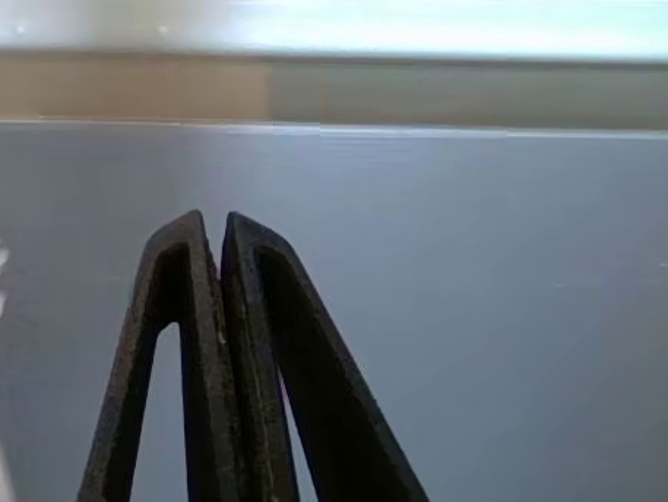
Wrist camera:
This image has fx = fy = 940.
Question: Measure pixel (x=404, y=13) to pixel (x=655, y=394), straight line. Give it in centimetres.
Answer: Around 35.4 cm

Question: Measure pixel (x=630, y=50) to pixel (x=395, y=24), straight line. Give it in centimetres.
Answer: Around 13.7 cm

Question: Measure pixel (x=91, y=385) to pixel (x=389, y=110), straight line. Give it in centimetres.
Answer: Around 29.7 cm

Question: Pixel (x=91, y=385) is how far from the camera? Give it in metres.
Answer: Around 0.675 m

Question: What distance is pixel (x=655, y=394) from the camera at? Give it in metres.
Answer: Around 0.747 m

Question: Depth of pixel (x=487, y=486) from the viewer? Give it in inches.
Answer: Around 32.8 in

